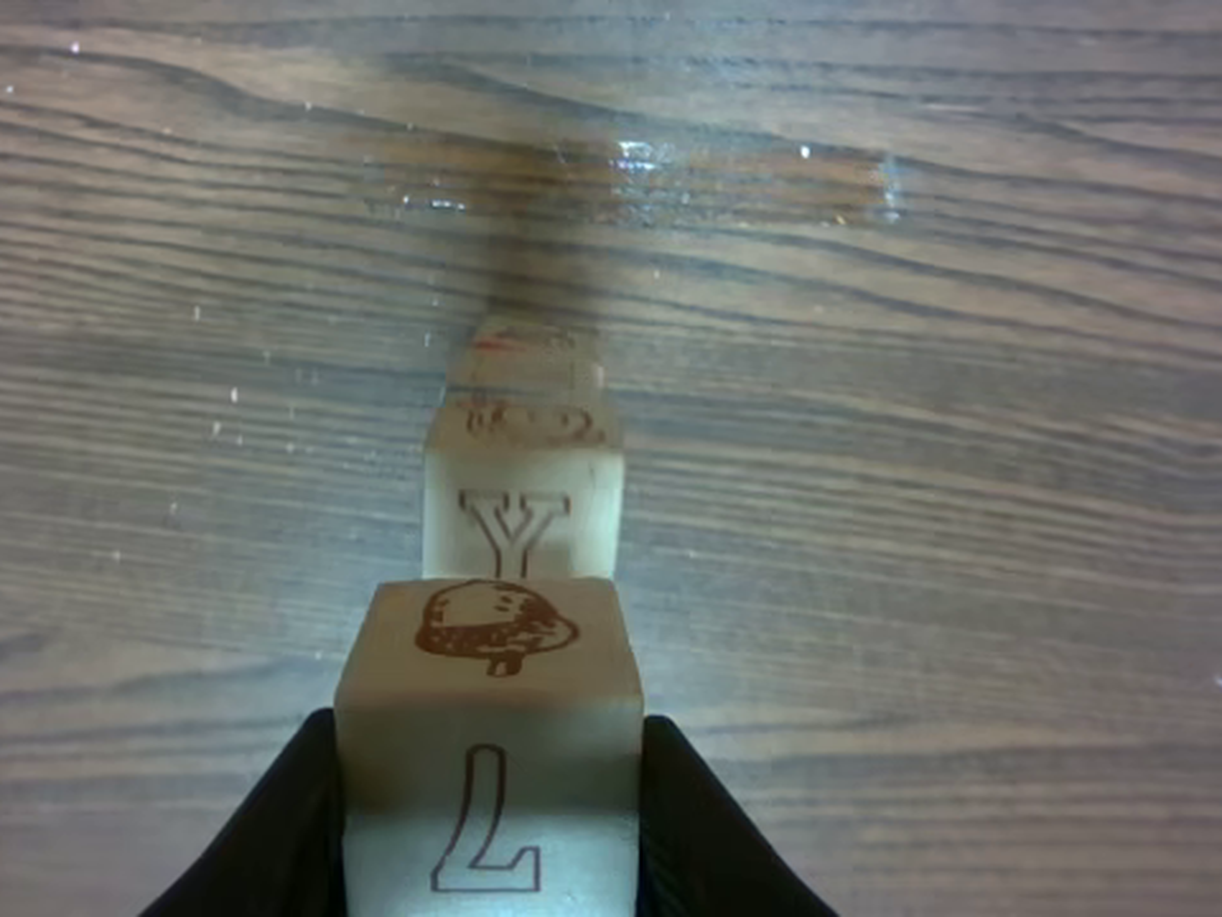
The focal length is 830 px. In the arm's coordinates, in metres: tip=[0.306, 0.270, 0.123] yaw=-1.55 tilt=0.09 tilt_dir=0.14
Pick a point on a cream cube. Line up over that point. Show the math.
Cream cube: pixel (484, 676)
Going straight down, the gripper lands at: (517, 758)
Gap right in the image ≈ -0.003 m
Gap up in the image ≈ 0.015 m
Image right, in the arm's axes = (cos(yaw), sin(yaw)) = (cos(-1.55), sin(-1.55)) = (0.021, -1.000)
Image up, in the arm's axes = (-sin(yaw), cos(yaw)) = (1.000, 0.021)
Move = gap right * image right + gap up * image up = -0.003 * (0.021, -1.000) + 0.015 * (1.000, 0.021) = (0.015, 0.003) m
Target = tip + move = (0.306, 0.270) + (0.015, 0.003) = (0.321, 0.273) m
Length of the move = sqrt(0.015^2 + 0.003^2) = 0.015 m
Lined up already (within 0.02 m)? 0.015 < 0.02, so yes
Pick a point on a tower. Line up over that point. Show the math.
Tower: pixel (525, 497)
Going straight down, the gripper lands at: (517, 758)
Gap right in the image ≈ 0.000 m
Gap up in the image ≈ 0.017 m
Image right, in the arm's axes = (cos(yaw), sin(yaw)) = (cos(-1.55), sin(-1.55)) = (0.021, -1.000)
Image up, in the arm's axes = (-sin(yaw), cos(yaw)) = (1.000, 0.021)
Move = gap right * image right + gap up * image up = 0.000 * (0.021, -1.000) + 0.017 * (1.000, 0.021) = (0.017, 0.000) m
Target = tip + move = (0.306, 0.270) + (0.017, 0.000) = (0.323, 0.270) m
Length of the move = sqrt(0.017^2 + 0.000^2) = 0.017 m
Lined up already (within 0.02 m)? 0.017 < 0.02, so yes
